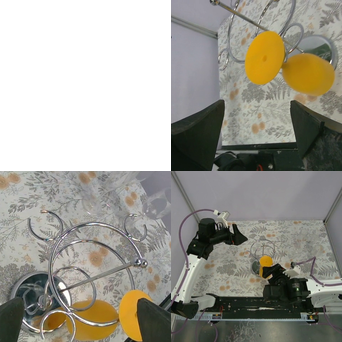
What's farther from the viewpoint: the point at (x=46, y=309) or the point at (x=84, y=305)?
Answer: The point at (x=46, y=309)
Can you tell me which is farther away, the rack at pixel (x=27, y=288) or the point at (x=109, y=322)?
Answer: The rack at pixel (x=27, y=288)
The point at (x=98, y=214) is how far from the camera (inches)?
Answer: 26.3 in
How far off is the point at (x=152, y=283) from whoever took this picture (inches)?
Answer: 27.1 in
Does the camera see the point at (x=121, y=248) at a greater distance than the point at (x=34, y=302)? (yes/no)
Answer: Yes
